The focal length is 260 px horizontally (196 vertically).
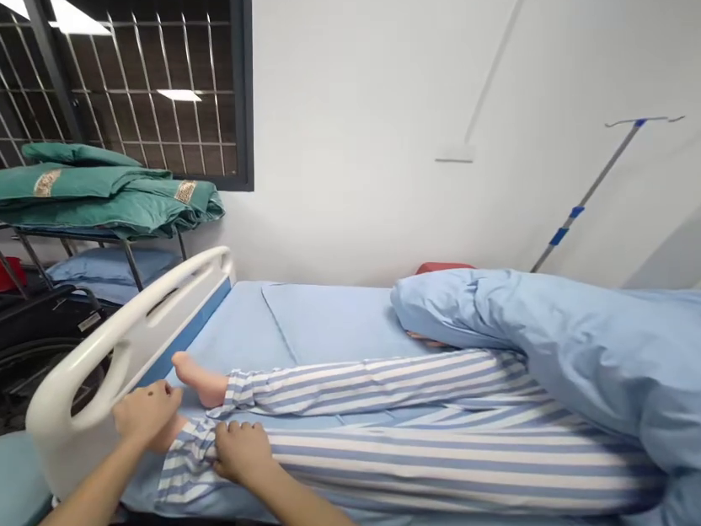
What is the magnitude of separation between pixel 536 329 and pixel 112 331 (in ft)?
2.55

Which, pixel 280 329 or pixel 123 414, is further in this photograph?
pixel 280 329

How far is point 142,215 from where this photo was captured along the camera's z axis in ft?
2.73

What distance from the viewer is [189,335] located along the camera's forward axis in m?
0.64

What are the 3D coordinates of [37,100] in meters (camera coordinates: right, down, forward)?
(-1.579, -1.109, 1.080)

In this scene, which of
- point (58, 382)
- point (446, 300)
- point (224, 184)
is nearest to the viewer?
point (58, 382)

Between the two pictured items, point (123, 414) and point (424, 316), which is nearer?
point (123, 414)

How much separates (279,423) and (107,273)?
1.31 m

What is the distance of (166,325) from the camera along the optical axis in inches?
19.95

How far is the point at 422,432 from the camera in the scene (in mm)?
472

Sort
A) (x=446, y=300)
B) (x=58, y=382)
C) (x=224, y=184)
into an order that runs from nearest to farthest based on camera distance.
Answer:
(x=58, y=382) < (x=446, y=300) < (x=224, y=184)

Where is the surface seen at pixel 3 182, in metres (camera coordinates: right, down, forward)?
(-1.347, -0.428, 0.770)

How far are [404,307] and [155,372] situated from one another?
0.71 meters

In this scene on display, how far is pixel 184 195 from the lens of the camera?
102.0cm

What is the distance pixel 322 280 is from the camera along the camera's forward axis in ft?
5.59

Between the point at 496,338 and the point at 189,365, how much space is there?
70.4 centimetres

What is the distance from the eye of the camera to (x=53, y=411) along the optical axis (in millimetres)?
250

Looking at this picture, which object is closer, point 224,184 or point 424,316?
point 424,316

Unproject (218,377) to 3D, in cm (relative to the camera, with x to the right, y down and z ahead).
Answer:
(-26.8, 31.2, 47.0)

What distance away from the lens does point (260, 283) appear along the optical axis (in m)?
1.08

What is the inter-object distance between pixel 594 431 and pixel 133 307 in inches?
33.90

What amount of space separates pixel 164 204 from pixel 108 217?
0.22 metres

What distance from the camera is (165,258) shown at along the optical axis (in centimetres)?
132.0
